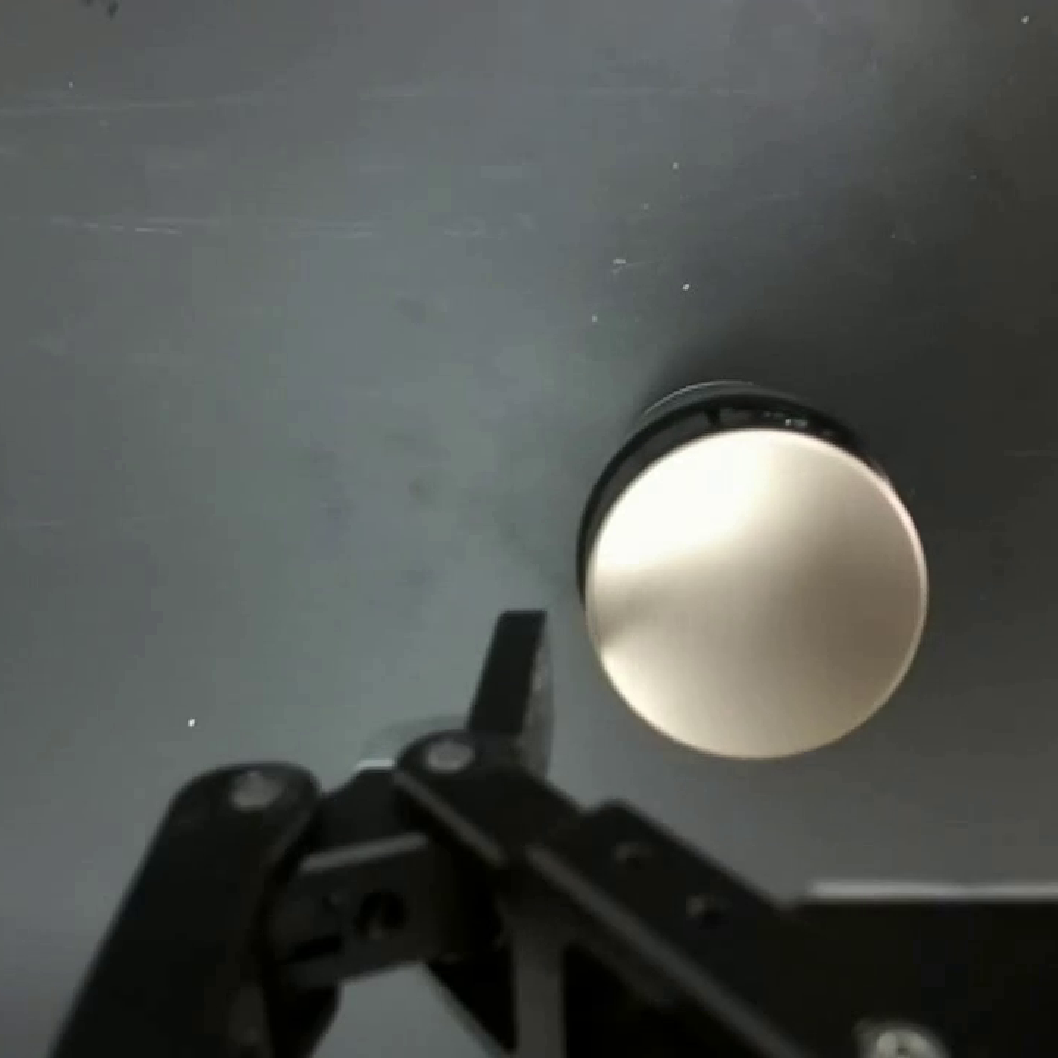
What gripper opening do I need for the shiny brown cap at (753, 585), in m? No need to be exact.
0.05 meters

